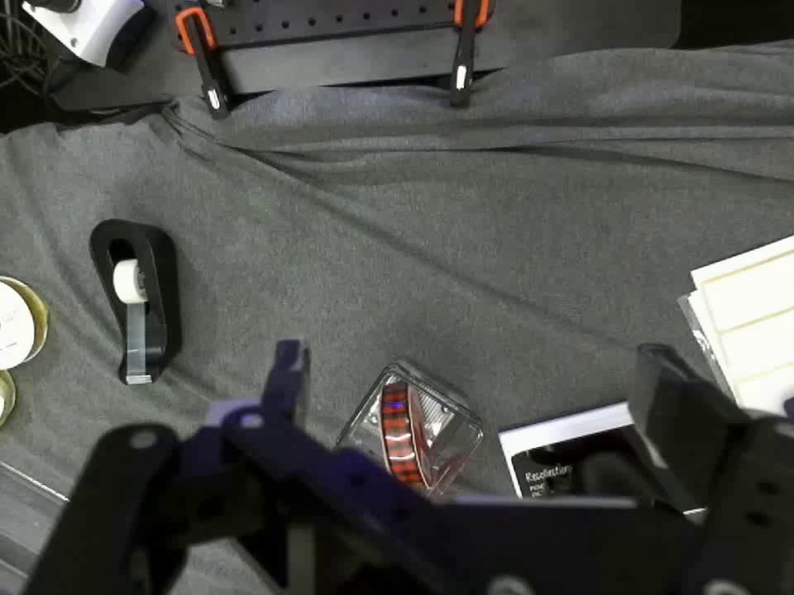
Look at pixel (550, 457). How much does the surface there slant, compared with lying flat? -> 6 deg
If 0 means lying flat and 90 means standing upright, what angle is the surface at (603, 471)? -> 88 deg
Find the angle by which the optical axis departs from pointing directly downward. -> 12 deg
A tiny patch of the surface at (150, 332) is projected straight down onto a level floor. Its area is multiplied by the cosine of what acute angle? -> 25 deg
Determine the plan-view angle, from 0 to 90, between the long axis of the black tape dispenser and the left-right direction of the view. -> 82 deg
